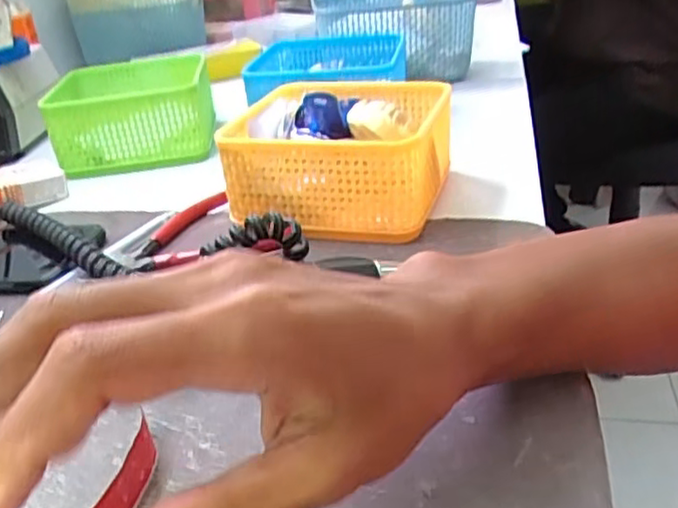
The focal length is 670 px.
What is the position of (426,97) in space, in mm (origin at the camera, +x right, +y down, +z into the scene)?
(62, -111, 475)

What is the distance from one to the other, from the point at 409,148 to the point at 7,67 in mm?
407

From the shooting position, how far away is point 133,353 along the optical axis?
0.498 feet

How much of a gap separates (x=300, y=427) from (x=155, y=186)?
1.372 ft

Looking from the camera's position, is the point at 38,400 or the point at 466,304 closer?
the point at 38,400

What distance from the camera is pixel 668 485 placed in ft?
3.77

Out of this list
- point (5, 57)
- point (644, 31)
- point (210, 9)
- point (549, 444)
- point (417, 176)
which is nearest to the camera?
point (549, 444)

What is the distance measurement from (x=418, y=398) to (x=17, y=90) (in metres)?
0.54

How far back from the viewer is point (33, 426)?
14.4cm

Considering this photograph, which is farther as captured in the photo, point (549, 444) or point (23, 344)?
point (549, 444)

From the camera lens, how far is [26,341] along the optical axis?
16.5 cm

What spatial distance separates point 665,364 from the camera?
1.033 feet

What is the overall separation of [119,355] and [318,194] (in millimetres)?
261

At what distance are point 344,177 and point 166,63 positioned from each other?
32.3 cm

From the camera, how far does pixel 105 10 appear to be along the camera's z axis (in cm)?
81.4

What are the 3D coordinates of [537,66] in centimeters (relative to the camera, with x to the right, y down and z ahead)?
(31.8, -30.1, 107.4)

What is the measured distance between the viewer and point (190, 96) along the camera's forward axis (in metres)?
0.54

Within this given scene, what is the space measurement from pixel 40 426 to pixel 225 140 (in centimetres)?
27.8

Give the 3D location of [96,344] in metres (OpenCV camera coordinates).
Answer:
(-0.055, 0.020, 0.150)

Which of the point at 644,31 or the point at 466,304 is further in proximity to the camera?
the point at 644,31

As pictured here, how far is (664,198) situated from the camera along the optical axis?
1.75 meters

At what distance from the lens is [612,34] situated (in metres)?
1.13

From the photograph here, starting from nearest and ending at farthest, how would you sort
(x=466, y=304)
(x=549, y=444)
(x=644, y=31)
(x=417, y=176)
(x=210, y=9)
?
(x=466, y=304) < (x=549, y=444) < (x=417, y=176) < (x=210, y=9) < (x=644, y=31)
